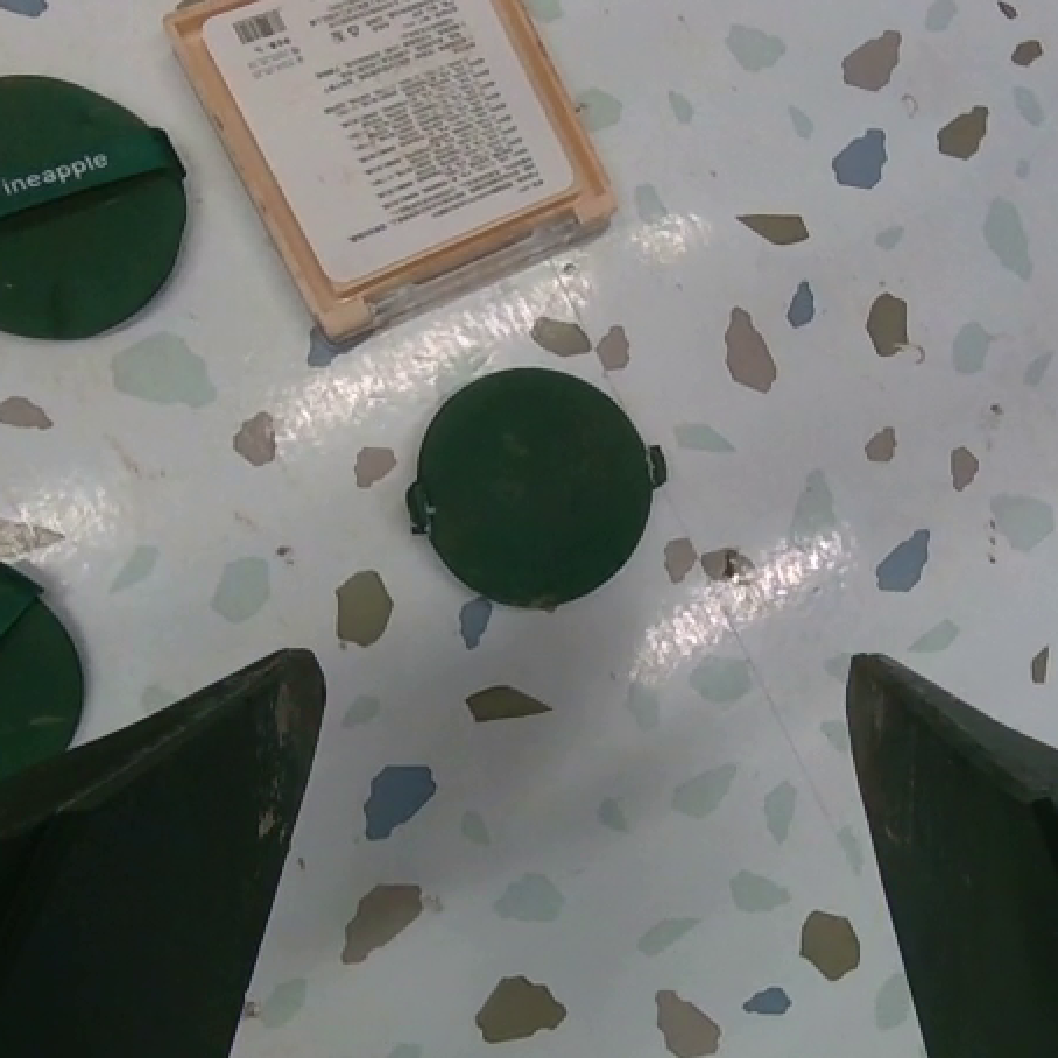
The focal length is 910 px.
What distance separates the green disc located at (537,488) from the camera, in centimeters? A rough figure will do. 20cm, roughly.
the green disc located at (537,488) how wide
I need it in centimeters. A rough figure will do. Roughly 5cm.
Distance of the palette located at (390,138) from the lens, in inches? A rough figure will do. The camera is 7in from the palette located at (390,138).
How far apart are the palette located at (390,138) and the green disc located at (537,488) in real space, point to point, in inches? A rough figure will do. Around 3in.
